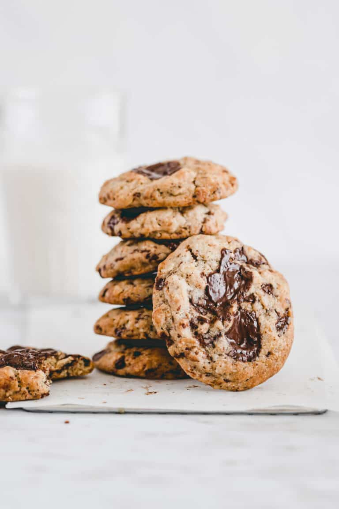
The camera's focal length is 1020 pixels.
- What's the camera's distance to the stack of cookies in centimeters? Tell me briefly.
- The camera is 55.5 cm from the stack of cookies.
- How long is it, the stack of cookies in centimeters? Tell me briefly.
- It measures roughly 12.2 cm.
